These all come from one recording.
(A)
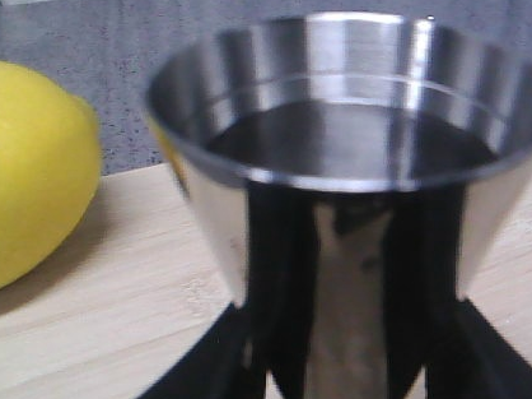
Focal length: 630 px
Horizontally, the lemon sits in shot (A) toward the left.
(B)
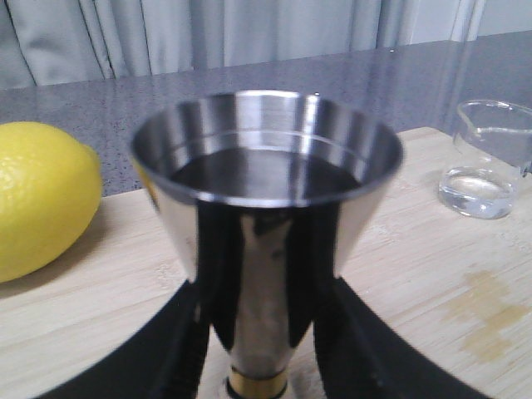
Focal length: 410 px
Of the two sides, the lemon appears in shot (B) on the left.
